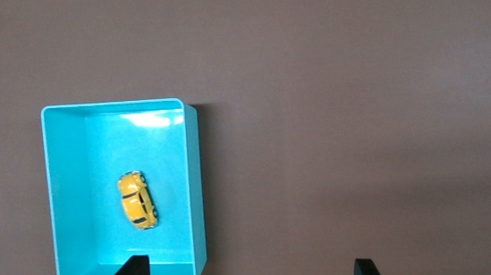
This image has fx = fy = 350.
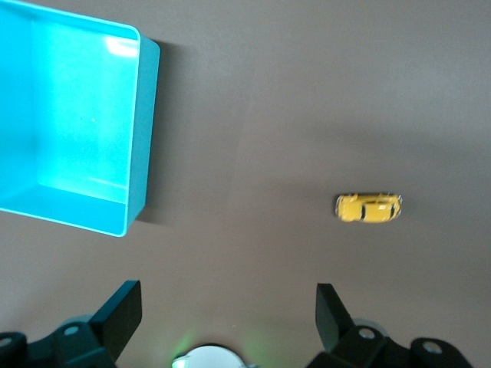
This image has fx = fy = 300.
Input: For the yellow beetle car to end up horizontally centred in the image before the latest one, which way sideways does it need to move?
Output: right
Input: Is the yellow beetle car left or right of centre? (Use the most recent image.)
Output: right
